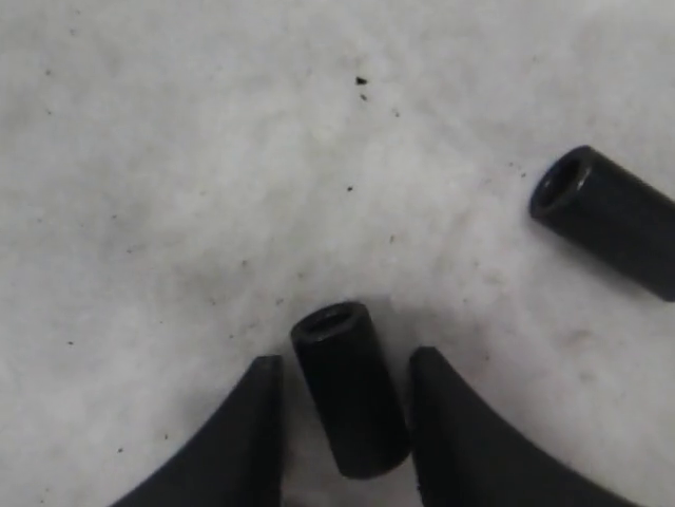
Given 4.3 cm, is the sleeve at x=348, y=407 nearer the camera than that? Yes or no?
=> No
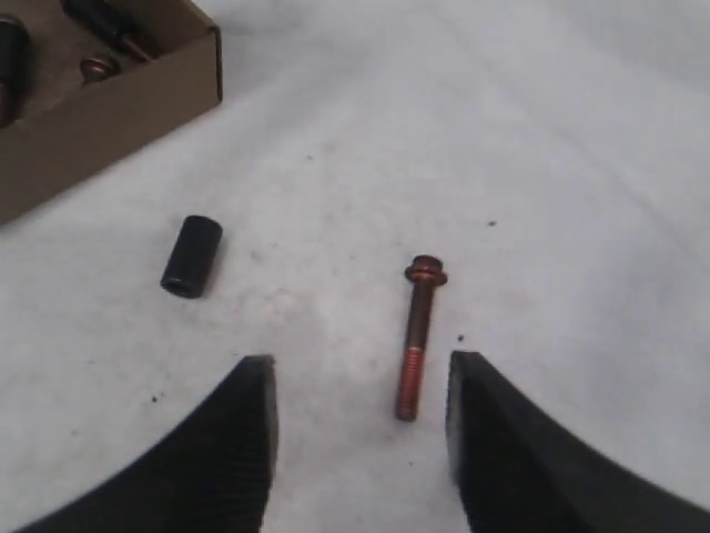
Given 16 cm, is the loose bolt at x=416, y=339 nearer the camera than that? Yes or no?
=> No
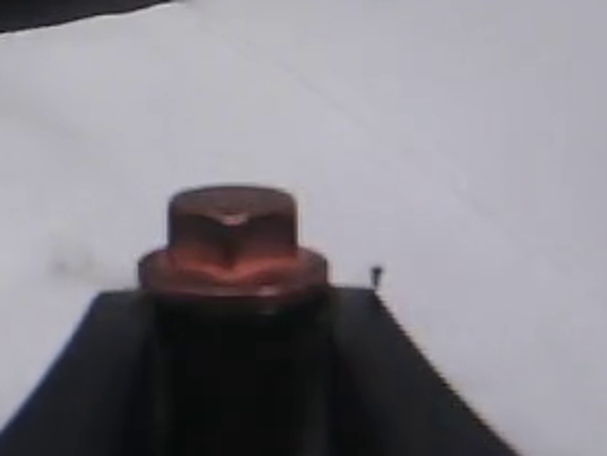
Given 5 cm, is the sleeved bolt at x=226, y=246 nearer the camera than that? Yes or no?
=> No
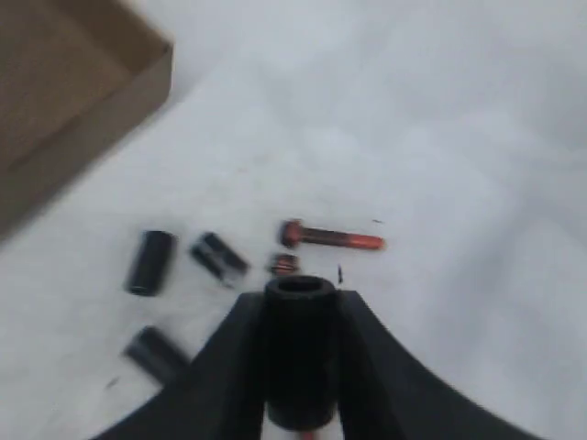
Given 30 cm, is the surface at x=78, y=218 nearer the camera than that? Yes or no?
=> Yes
